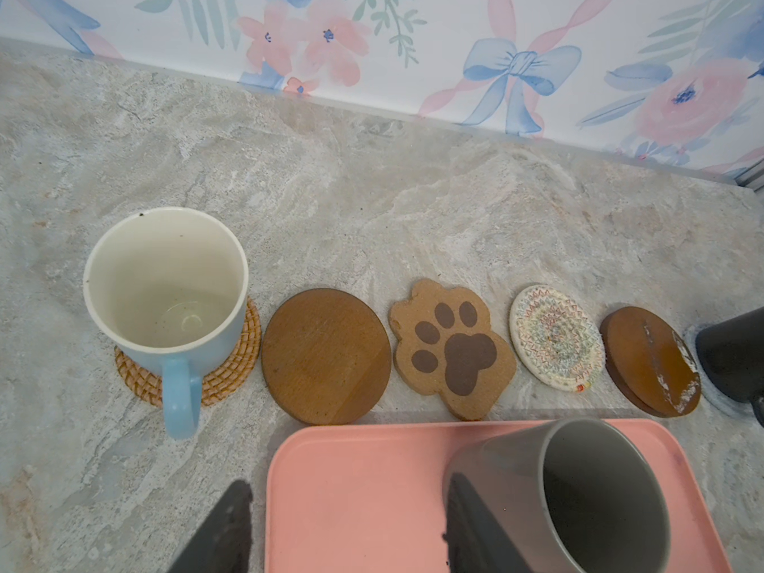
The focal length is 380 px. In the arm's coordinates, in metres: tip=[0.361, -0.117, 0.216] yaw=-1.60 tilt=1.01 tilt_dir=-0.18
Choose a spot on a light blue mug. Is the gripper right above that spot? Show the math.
Light blue mug: pixel (149, 261)
Going straight down, the gripper lands at: (273, 513)
Error right in the picture: about -0.096 m
Error up in the picture: about 0.131 m
Picture right, in the arm's axes = (cos(yaw), sin(yaw)) = (cos(-1.60), sin(-1.60)) = (-0.029, -1.000)
Picture up, in the arm's axes = (-sin(yaw), cos(yaw)) = (1.000, -0.029)
Move = error right * picture right + error up * picture up = -0.096 * (-0.029, -1.000) + 0.131 * (1.000, -0.029) = (0.134, 0.092) m
Target = tip + move = (0.361, -0.117) + (0.134, 0.092) = (0.495, -0.025) m
Length of the move = sqrt(0.134^2 + 0.092^2) = 0.163 m
Lined up (within 0.02 m)? 0.163 >= 0.02, so no
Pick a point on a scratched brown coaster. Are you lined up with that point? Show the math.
Scratched brown coaster: pixel (648, 355)
Going straight down, the gripper lands at: (273, 513)
Error right in the picture: about 0.374 m
Error up in the picture: about 0.130 m
Picture right, in the arm's axes = (cos(yaw), sin(yaw)) = (cos(-1.60), sin(-1.60)) = (-0.029, -1.000)
Picture up, in the arm's axes = (-sin(yaw), cos(yaw)) = (1.000, -0.029)
Move = error right * picture right + error up * picture up = 0.374 * (-0.029, -1.000) + 0.130 * (1.000, -0.029) = (0.119, -0.378) m
Target = tip + move = (0.361, -0.117) + (0.119, -0.378) = (0.480, -0.495) m
Length of the move = sqrt(0.119^2 + (-0.378)^2) = 0.396 m
Lined up (within 0.02 m)? 0.396 >= 0.02, so no
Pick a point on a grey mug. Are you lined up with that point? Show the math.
Grey mug: pixel (564, 482)
Going straight down, the gripper lands at: (273, 513)
Error right in the picture: about 0.195 m
Error up in the picture: about 0.015 m
Picture right, in the arm's axes = (cos(yaw), sin(yaw)) = (cos(-1.60), sin(-1.60)) = (-0.029, -1.000)
Picture up, in the arm's axes = (-sin(yaw), cos(yaw)) = (1.000, -0.029)
Move = error right * picture right + error up * picture up = 0.195 * (-0.029, -1.000) + 0.015 * (1.000, -0.029) = (0.009, -0.195) m
Target = tip + move = (0.361, -0.117) + (0.009, -0.195) = (0.370, -0.312) m
Length of the move = sqrt(0.009^2 + (-0.195)^2) = 0.195 m
Lined up (within 0.02 m)? 0.195 >= 0.02, so no
